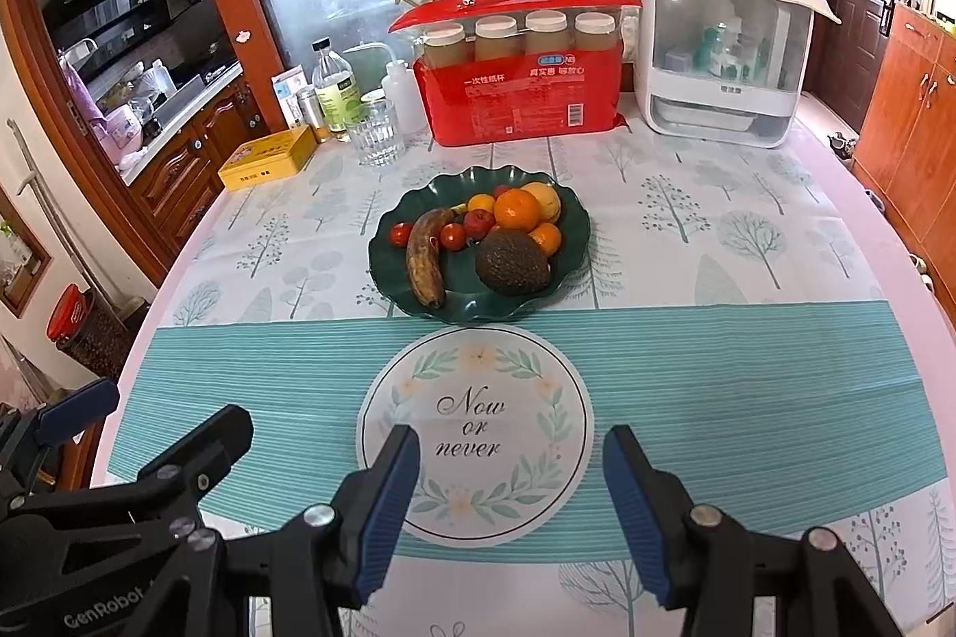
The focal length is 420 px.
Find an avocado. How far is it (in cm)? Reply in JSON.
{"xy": [510, 263], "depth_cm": 37.4}
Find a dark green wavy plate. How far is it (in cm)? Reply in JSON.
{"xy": [469, 303], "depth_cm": 41.1}
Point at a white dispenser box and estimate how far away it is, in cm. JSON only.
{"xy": [716, 43], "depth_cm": 43.9}
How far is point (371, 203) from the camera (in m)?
0.541
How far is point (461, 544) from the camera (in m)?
0.288
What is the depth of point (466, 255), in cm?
45.0
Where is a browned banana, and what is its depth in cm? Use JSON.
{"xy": [423, 247], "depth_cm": 42.1}
